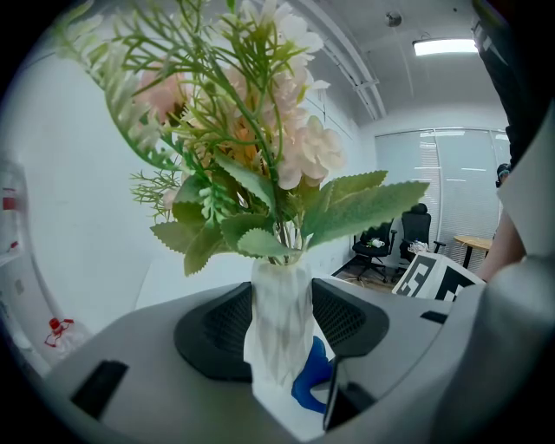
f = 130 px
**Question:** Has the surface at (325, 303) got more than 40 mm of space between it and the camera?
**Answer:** Yes.

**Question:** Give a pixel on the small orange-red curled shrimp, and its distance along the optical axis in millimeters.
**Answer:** I don't see any small orange-red curled shrimp in this image.

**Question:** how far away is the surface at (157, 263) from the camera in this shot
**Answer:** 500 mm.

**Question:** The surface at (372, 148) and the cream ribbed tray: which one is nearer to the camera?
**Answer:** I can't tell, because I don't see any cream ribbed tray.

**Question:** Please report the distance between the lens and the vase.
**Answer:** 85 mm.

